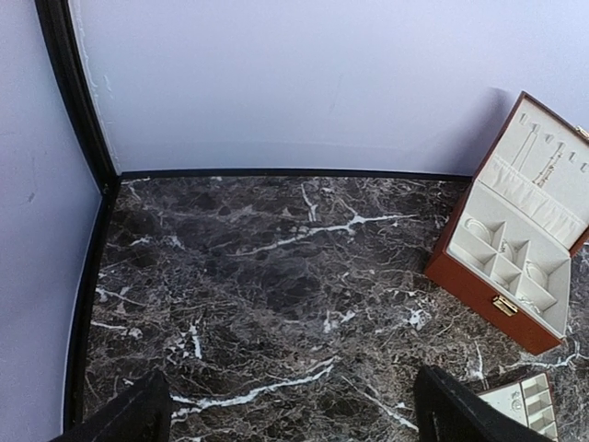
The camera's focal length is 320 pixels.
The camera is separated from pixel (x=198, y=308) by 34.2 centimetres.
The depth of pixel (x=298, y=341) is 33.4 centimetres.
Pixel (x=90, y=398) sits 25.8 centimetres from the camera.
Pixel (x=56, y=156) has a depth from the camera of 32.4 centimetres.
